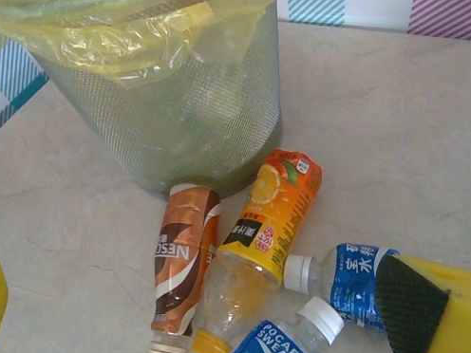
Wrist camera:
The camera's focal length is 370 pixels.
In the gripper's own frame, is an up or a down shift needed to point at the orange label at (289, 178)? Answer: Down.
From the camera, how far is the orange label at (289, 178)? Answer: 35.4cm.
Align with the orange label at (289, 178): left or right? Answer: Right.
